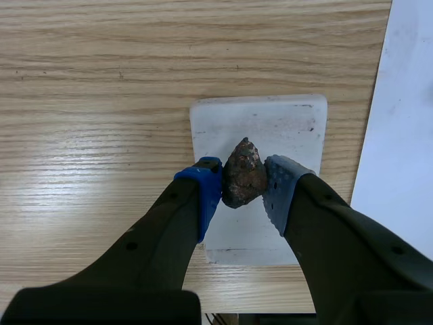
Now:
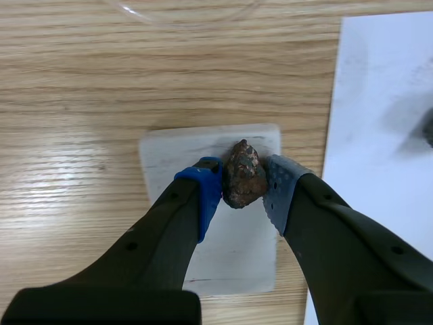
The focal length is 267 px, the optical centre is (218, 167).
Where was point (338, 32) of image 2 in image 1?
[390, 2]
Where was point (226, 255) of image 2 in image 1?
[264, 224]
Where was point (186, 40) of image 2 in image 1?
[240, 9]
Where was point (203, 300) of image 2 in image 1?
[234, 272]
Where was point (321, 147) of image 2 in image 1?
[363, 119]
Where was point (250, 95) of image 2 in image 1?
[298, 66]
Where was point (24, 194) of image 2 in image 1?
[75, 160]
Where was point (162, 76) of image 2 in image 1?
[214, 45]
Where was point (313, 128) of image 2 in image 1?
[357, 101]
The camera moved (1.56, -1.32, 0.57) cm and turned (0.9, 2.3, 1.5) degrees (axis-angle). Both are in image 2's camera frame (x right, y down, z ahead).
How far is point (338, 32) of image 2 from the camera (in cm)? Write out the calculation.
In image 1: (390, 2)
Lens distortion: small
Corrected for the turn = (390, 2) rotated by (-0.9, -2.3, -1.5) degrees = (370, 7)
Disparity in x = 370 − 338 = 32 px
Pixels from centre = 370 − 218 = 152 px
Depth = (focal length × move right − pixels from centre × move ahead) / disparity = (267 × 1.56 − 152 × 0.57) / 32 = (416.52 − 86.64) / 32 = 329.88 / 32 = 10.3 cm
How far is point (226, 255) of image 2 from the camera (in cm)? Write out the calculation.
In image 1: (264, 224)
Lens distortion: small
Corrected for the turn = (264, 224) rotated by (-0.9, -2.3, -1.5) degrees = (255, 227)
Disparity in x = 255 − 226 = 29 px
Pixels from centre = 255 − 218 = 37 px
Depth = (focal length × move right − pixels from centre × move ahead) / disparity = (267 × 1.56 − 37 × 0.57) / 29 = (416.52 − 21.09) / 29 = 395.43 / 29 = 13.6 cm
